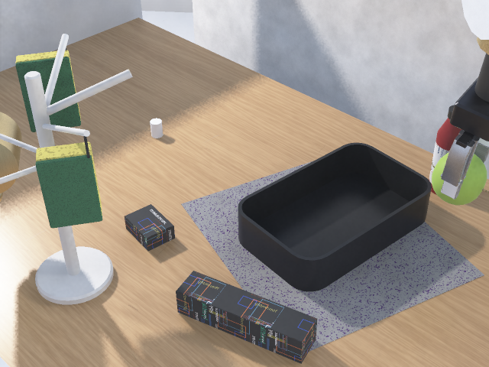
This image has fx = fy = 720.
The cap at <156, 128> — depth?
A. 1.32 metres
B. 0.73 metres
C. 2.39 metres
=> A
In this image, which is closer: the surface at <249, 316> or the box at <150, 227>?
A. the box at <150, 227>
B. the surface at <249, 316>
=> B
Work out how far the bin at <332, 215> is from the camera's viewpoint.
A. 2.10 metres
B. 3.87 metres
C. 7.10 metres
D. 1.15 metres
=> D
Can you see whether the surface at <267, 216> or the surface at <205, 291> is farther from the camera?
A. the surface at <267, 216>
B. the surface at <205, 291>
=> A
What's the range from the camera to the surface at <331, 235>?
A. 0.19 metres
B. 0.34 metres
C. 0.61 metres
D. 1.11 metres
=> D
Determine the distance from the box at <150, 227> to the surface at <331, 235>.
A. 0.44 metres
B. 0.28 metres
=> B
